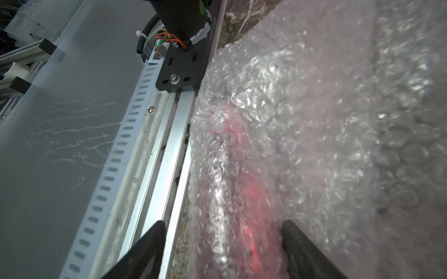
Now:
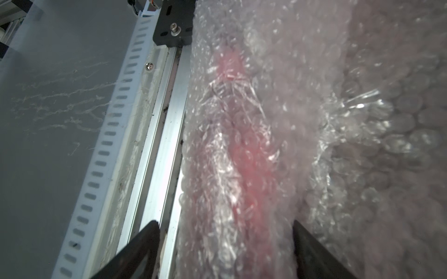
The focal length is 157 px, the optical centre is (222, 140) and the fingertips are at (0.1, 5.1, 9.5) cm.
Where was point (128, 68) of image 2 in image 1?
[133, 109]
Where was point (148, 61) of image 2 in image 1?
[150, 104]
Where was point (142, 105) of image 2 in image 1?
[142, 144]
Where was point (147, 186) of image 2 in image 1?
[142, 222]
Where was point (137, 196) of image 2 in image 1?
[132, 232]
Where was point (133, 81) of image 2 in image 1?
[136, 121]
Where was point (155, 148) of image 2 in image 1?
[152, 185]
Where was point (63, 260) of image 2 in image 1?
out of view
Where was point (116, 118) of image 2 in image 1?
[118, 155]
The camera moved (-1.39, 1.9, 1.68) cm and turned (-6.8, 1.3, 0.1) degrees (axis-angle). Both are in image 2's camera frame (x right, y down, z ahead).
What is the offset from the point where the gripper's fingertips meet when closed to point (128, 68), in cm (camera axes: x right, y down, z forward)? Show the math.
Same point in image 1: (133, 109)
Lens distortion: small, but non-square pixels can throw off triangulation
Depth by eye: about 20.4 cm
Right of the camera: about -12.2 cm
Down from the camera: about -8.7 cm
From the fingertips = (right, down, depth) - fingertips = (-12.2, -8.7, 20.4) - (0.1, 5.1, 9.5) = (-12.3, -13.8, 10.9) cm
Between the fingers? no
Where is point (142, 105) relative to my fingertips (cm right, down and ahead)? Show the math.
Same point in image 1: (142, 144)
Lens distortion: small, but non-square pixels can throw off triangulation
Depth by eye: about 17.9 cm
Right of the camera: about -9.1 cm
Down from the camera: about -3.7 cm
From the fingertips = (right, down, depth) - fingertips = (-9.1, -3.7, 17.9) - (0.1, 5.1, 9.5) = (-9.2, -8.8, 8.4) cm
Between the fingers? no
